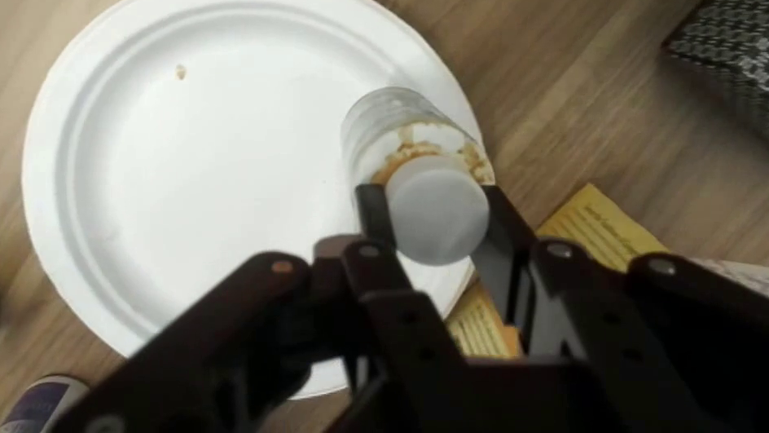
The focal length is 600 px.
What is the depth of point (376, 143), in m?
0.175
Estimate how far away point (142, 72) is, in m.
0.279
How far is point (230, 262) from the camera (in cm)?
31.1
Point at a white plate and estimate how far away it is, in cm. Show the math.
Location: (183, 169)
Endpoints: (32, 241), (399, 19)
Size in pixels = √((399 − 32)² + (241 − 19)²) = 429 px
Actual size ≈ 20.2 cm
Depth = focal length × actual size / size in pixels = 600 × 20.2 / 429 = 28.3 cm
